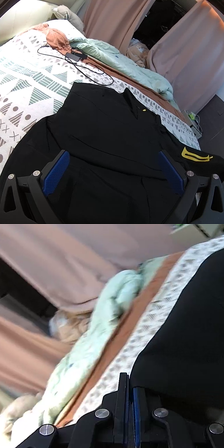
**Question:** 0.21 ft — is pixel [110, 405] closer than that to the camera?
**Answer:** no

**Question:** How far off is pixel [141, 244] from whoever took this picture? Answer in a sentence.
**Answer:** That's 4.5 ft.

**Question:** distance from camera to pixel [95, 298]? Answer in a sentence.
**Answer:** It's roughly 4.6 ft from the lens.

**Question:** What's the as-the-crow-flies distance from pixel [44, 232] to pixel [148, 248]? Tell me briefly.
**Answer:** Just about 3.0 ft.

**Question:** Which sits in front relative to the camera, pixel [173, 287] or pixel [44, 232]? Answer in a sentence.
**Answer:** Pixel [173, 287] sits closer.

**Question:** Find the distance between pixel [90, 289] and the camera. Tell me briefly.
**Answer:** About 4.6 ft.

